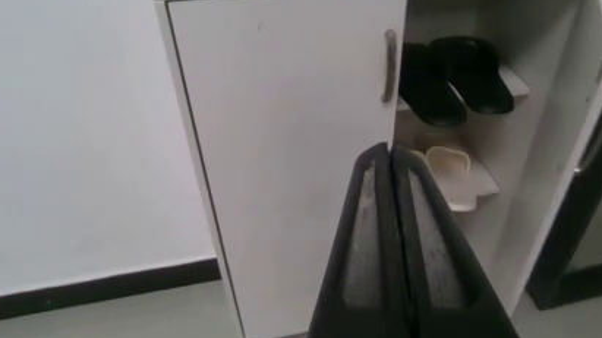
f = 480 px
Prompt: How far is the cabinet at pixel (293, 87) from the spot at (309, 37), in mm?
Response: 62 mm.

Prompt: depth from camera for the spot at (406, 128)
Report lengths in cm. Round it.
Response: 93 cm.

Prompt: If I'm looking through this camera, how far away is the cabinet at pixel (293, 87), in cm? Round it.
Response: 56 cm.

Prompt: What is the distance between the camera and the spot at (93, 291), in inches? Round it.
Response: 44 in.

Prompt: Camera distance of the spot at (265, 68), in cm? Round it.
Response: 54 cm.

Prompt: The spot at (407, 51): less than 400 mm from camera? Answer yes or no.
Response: No.

